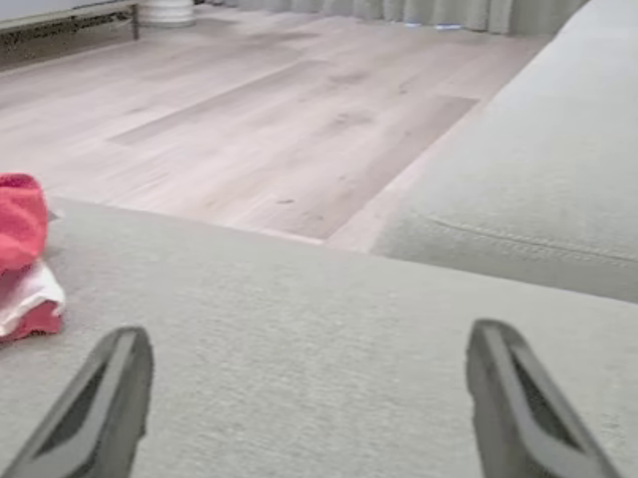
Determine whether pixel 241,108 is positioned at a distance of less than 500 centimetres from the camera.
yes
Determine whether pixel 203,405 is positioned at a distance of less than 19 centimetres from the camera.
no
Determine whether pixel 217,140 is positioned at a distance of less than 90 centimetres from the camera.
no
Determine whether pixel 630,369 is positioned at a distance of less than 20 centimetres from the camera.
no
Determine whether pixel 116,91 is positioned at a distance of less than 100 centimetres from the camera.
no
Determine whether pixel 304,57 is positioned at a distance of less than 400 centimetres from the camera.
yes
